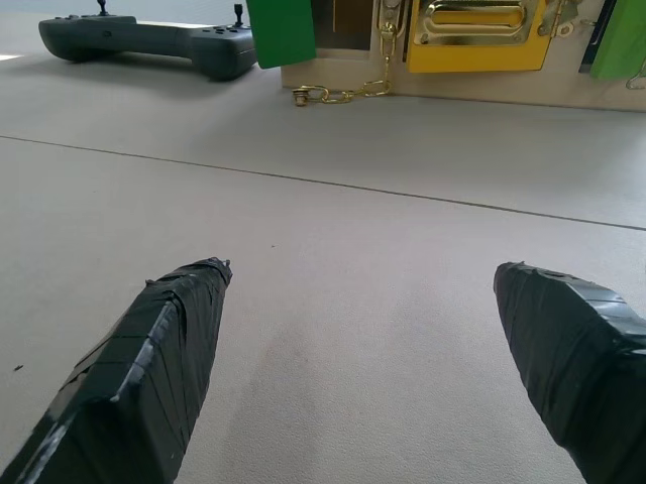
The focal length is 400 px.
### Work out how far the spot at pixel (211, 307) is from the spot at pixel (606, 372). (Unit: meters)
Straight line: 0.076m.

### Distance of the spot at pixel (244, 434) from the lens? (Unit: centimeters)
The camera is 11.6cm from the spot at pixel (244, 434).

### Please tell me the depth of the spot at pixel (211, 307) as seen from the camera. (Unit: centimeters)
About 9.2cm from the camera.

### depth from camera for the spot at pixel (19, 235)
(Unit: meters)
Depth: 0.192m.

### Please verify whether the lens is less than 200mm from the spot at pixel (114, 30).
No

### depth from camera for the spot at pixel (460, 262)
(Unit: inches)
6.9in, roughly.

